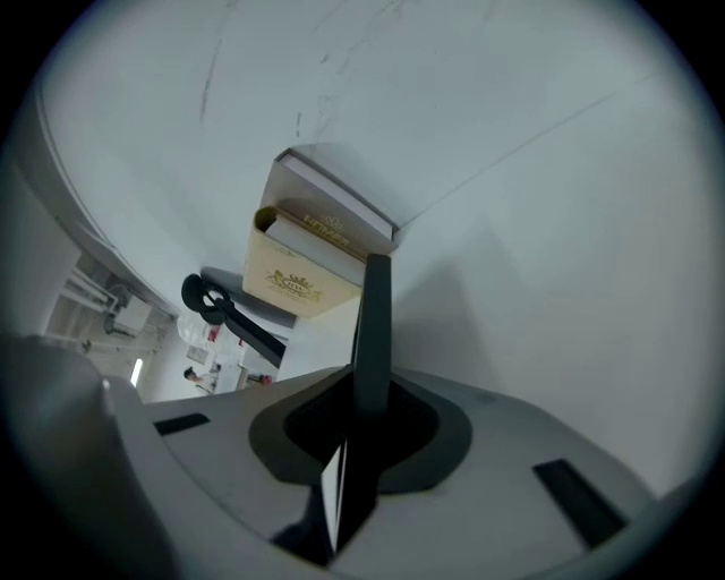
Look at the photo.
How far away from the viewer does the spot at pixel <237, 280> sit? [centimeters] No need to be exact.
49 cm, roughly.
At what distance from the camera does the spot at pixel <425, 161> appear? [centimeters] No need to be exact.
It's roughly 15 cm from the lens.
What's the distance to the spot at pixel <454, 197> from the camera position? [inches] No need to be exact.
Somewhere near 6 in.
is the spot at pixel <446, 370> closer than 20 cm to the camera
Yes
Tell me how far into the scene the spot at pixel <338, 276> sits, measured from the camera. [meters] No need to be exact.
About 0.21 m from the camera.
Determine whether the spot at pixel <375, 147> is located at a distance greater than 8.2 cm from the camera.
Yes
